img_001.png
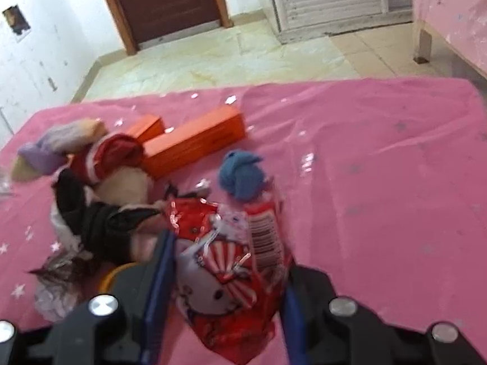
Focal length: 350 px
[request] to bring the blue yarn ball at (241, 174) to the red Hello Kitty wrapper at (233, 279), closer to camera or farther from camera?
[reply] Closer.
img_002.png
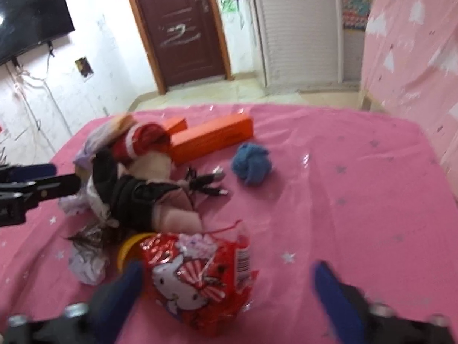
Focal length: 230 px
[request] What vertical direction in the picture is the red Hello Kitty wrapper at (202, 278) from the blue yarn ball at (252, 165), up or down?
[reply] Down.
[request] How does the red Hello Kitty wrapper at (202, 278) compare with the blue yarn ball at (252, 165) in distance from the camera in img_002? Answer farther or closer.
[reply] Closer.
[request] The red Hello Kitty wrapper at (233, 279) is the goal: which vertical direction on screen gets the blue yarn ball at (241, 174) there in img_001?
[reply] Down.
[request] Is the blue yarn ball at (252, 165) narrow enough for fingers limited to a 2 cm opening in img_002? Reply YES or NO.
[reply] NO.
